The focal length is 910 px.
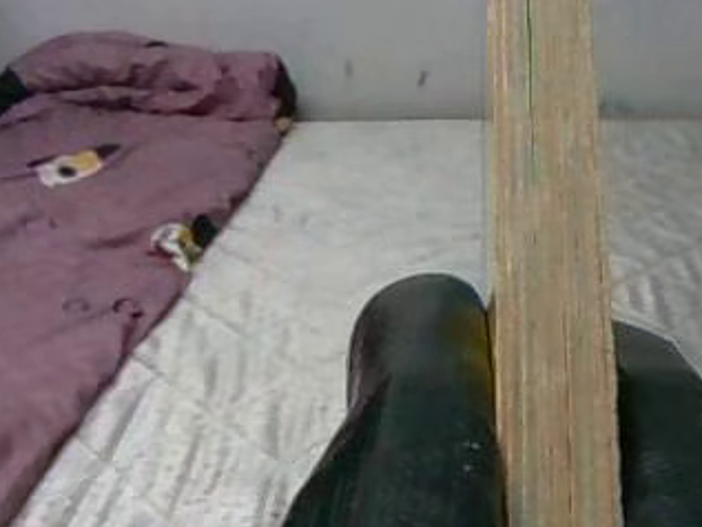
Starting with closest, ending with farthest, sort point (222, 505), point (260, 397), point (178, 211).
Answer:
point (222, 505) → point (260, 397) → point (178, 211)

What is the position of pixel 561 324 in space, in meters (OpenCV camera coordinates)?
(0.017, 0.005, 0.070)

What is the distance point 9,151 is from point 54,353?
0.58 metres

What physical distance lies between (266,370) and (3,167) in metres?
0.65

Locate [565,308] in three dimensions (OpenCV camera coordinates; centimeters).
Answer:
(1.7, 0.4, 7.0)

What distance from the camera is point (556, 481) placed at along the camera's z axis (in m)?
0.07

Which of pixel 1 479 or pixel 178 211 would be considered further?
pixel 178 211

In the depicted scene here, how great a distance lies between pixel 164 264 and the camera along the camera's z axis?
3.367ft

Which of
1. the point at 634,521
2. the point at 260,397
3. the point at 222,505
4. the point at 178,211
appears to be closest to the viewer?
the point at 634,521

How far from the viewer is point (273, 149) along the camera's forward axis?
1.37m

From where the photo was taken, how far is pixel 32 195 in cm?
121.1

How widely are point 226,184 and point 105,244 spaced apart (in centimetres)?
20.2

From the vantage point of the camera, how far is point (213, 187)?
119.7cm

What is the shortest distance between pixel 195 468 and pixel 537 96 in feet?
2.30

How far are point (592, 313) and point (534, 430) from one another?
10 mm

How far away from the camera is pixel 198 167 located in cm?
124.9

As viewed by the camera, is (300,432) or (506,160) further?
(300,432)

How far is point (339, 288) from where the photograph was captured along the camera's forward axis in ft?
3.23

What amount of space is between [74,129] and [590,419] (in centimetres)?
141.6

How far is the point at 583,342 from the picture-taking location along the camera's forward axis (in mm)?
69

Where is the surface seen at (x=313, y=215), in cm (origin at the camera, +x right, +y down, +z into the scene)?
(-4.6, -6.0, 116.2)

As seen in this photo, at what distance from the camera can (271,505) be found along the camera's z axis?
2.261ft

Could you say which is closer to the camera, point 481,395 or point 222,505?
point 481,395
